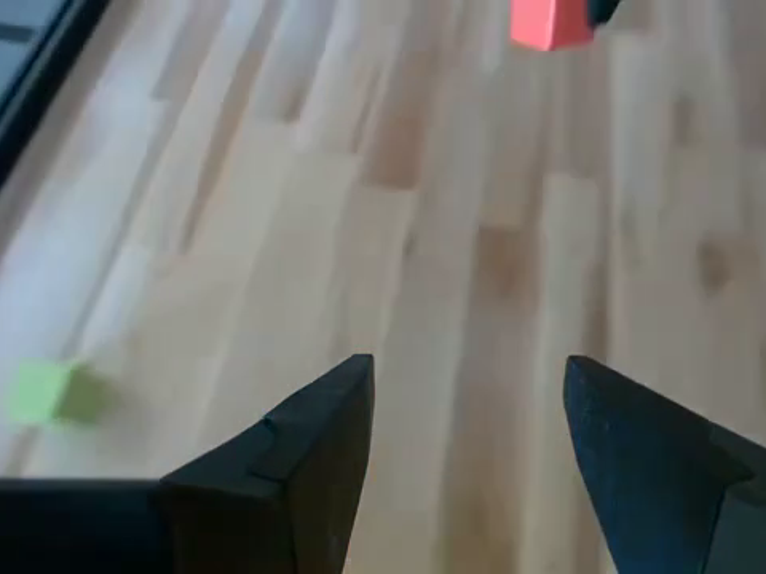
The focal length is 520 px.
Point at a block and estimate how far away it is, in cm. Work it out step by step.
Position in the image: (56, 393)
Edge pixels: (56, 362), (56, 421)
Span in the image = 421 - 362 = 59 px
Actual span ≈ 3.1 cm
Distance from the camera = focal length × actual span / span in the image = 520 × 3.1 / 59 = 27.3 cm
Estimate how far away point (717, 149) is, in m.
0.363
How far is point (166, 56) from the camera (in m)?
0.393
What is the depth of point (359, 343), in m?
0.304
